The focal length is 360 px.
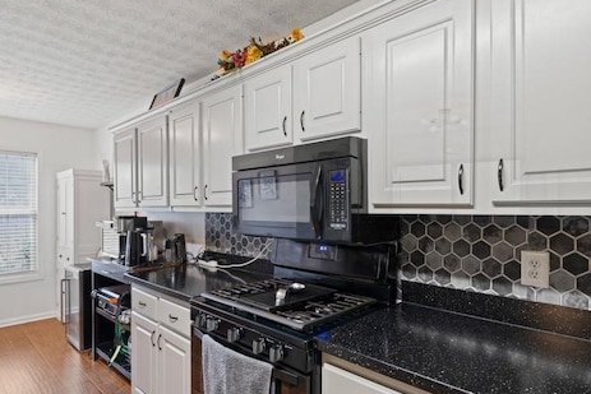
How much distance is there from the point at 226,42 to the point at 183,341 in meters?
1.91

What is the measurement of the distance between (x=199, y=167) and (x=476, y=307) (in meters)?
1.73

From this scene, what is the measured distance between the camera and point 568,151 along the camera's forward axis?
103cm

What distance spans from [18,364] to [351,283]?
329 cm

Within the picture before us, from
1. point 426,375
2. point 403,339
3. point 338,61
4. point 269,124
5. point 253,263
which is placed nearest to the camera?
point 426,375

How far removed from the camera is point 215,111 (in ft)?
7.34

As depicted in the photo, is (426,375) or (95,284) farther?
(95,284)

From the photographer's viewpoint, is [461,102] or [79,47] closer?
[461,102]

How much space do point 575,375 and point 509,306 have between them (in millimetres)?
400

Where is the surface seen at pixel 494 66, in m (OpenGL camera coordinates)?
(0.62, 0.40, -1.17)

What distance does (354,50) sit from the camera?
153 cm

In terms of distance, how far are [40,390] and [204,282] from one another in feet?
5.91

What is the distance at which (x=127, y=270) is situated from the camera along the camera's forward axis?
8.47 ft

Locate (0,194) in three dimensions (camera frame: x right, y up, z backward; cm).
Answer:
(-351, 2, -423)

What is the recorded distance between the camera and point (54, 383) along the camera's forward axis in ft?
9.06

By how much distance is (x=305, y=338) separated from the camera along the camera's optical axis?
123 cm

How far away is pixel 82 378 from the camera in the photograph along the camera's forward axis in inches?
112

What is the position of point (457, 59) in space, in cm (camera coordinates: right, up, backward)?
(53, 45, -125)

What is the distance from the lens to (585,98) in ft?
3.33

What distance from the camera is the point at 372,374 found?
42.2 inches

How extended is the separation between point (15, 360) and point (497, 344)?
13.0 ft

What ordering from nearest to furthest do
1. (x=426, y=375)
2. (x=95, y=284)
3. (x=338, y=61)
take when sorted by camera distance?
(x=426, y=375)
(x=338, y=61)
(x=95, y=284)

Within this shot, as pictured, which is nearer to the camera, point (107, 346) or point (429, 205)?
point (429, 205)
